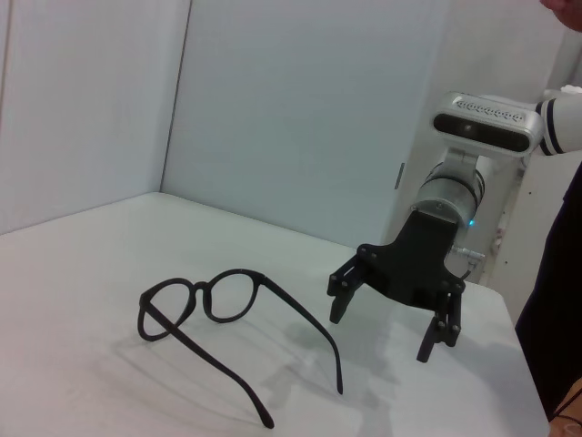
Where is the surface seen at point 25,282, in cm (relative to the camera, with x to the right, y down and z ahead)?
(-24.8, 5.9, 53.3)

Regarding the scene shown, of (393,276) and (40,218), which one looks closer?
(393,276)

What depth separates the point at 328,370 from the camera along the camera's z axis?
1.646ft

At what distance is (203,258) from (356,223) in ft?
0.99

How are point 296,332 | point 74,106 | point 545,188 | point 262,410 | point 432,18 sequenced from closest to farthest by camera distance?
point 262,410 → point 296,332 → point 74,106 → point 432,18 → point 545,188

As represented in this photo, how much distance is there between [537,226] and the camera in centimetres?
184.0

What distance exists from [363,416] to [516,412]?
159 millimetres

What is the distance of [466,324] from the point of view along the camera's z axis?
687mm

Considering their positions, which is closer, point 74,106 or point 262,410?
point 262,410

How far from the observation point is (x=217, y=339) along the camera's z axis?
0.51 meters

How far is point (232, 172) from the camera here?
3.066 ft

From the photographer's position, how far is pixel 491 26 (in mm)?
1785

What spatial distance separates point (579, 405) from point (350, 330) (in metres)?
1.24

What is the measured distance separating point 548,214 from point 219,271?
1.49 m

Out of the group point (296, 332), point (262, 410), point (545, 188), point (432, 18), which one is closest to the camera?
point (262, 410)

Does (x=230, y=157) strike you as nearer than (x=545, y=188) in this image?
Yes

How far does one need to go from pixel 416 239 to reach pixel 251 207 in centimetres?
51.0

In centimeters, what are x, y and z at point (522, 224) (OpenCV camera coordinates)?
(79.0, 1.2, 186.1)

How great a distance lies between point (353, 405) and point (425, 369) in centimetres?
12.3

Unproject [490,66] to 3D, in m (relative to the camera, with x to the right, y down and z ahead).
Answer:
(0.664, -0.501, 1.807)

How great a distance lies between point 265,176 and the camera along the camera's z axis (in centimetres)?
92.2

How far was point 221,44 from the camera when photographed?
89.7 centimetres

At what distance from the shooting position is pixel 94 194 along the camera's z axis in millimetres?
766
